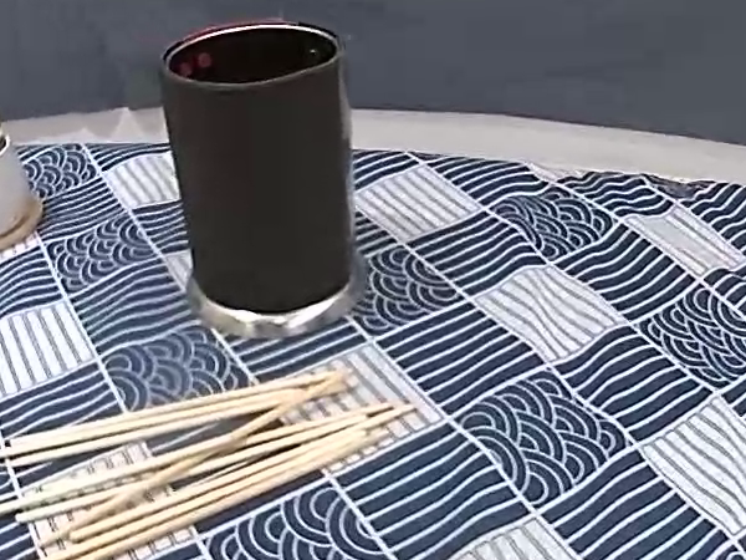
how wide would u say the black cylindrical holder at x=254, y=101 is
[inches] 3.8
